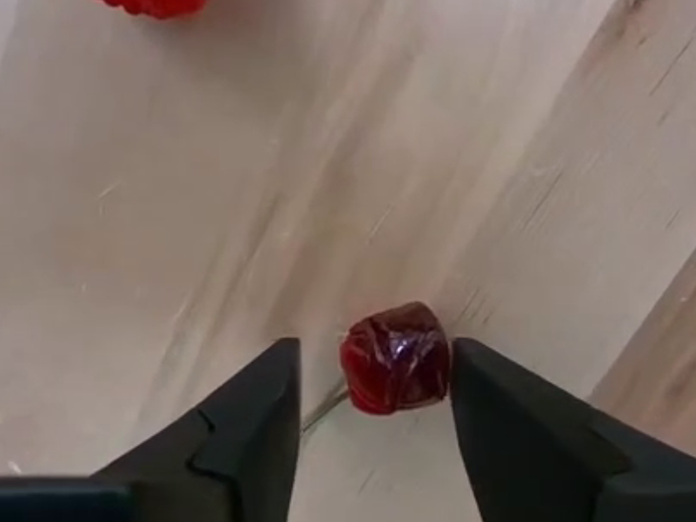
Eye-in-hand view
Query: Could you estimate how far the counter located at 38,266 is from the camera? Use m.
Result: 0.10 m or so.
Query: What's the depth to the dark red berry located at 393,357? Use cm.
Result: The dark red berry located at 393,357 sits about 10 cm away.
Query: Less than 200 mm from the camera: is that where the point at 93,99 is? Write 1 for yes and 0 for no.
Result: 1
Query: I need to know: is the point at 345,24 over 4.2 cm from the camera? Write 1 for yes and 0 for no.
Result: 1
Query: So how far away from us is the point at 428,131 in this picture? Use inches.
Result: It's 4 in away.
